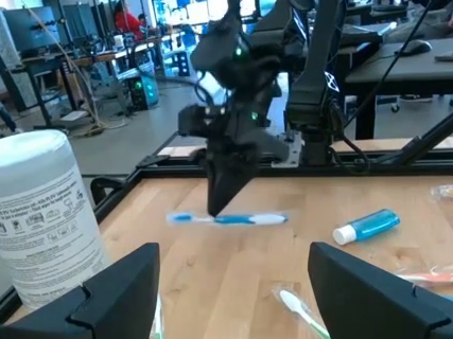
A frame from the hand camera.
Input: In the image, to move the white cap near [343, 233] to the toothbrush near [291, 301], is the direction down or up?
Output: down
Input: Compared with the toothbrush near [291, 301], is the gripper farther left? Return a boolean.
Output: true
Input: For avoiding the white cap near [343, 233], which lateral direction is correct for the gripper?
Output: left
